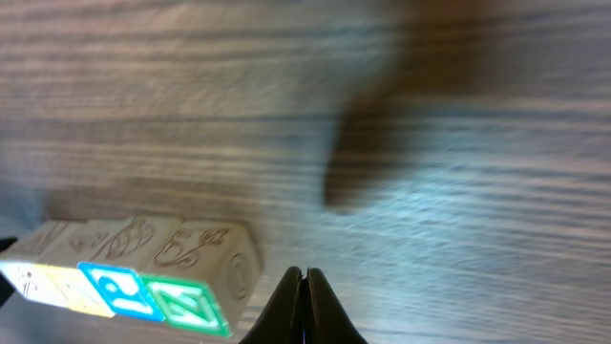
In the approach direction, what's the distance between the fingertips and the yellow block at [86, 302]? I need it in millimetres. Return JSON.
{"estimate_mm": 23}
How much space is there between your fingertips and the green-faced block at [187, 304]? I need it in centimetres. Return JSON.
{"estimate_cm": 4.4}
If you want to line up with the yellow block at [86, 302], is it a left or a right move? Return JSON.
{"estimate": "left"}
